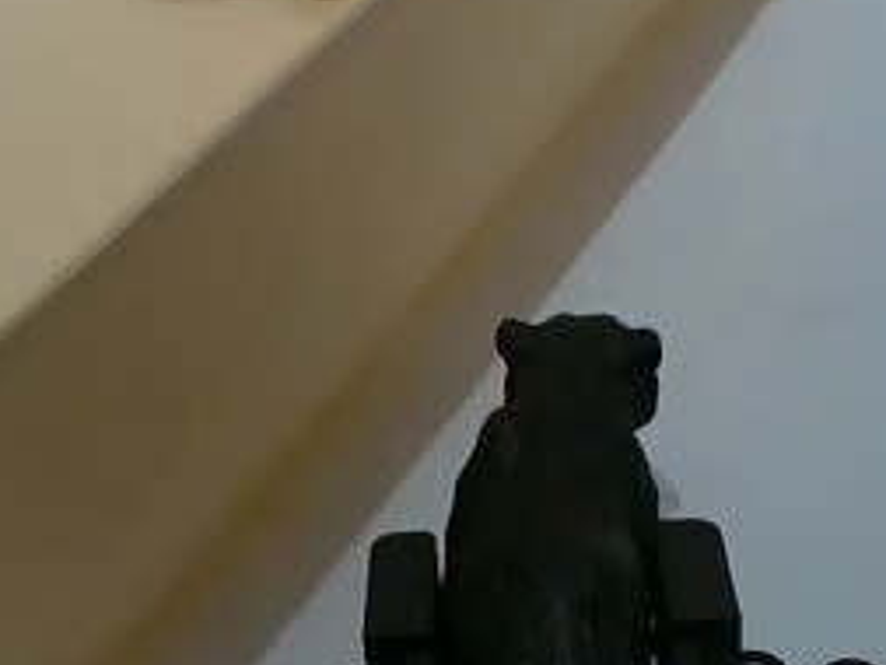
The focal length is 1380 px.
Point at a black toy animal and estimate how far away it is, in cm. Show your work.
Position in the image: (555, 481)
Endpoints: (445, 591), (655, 584)
Size in the image = √((655 − 445)² + (591 − 584)²) = 210 px
Real size ≈ 2.4 cm
Distance from the camera = focal length × real size ÷ size in the image = 1380 × 2.4 ÷ 210 = 15.8 cm
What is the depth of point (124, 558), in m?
0.180
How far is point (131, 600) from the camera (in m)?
0.190
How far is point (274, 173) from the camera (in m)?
0.167
